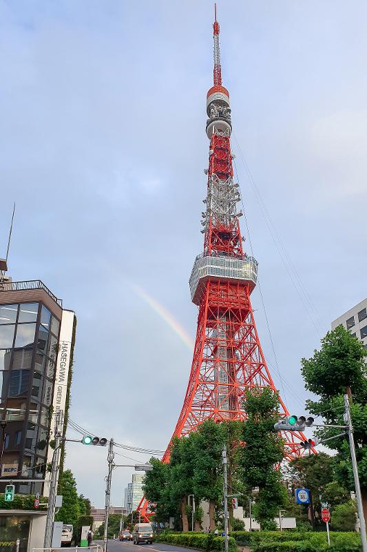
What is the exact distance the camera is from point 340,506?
131 feet

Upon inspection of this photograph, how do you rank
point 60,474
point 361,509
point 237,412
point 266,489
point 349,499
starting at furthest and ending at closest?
1. point 237,412
2. point 349,499
3. point 60,474
4. point 266,489
5. point 361,509

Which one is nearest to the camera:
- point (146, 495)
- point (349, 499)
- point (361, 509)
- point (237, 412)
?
point (361, 509)

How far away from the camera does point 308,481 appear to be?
46.2m

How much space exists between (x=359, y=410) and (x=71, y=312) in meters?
27.1

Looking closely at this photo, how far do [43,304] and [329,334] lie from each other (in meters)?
22.2

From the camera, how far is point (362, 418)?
20297mm

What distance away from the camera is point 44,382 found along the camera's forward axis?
35875 millimetres

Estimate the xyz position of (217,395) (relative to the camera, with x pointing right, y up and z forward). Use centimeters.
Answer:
(465, -1638, 6625)

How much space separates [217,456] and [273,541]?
1427 cm

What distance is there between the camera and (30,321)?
36.1 meters

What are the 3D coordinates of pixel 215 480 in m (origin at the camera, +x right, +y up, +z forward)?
(2.57, -16.19, 38.09)

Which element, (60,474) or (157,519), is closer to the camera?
(60,474)

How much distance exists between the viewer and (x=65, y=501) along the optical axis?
52.0m

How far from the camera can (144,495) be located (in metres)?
55.4

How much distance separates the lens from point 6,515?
29875 mm

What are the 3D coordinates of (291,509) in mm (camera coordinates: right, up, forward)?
(10929, -23563, 48562)

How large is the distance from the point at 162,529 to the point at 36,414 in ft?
102

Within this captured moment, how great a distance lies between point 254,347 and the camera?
235 ft

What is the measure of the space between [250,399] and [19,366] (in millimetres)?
16829

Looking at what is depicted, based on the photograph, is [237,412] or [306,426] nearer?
[306,426]

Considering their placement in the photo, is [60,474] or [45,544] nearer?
[45,544]

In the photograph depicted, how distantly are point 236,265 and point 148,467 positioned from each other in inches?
1910
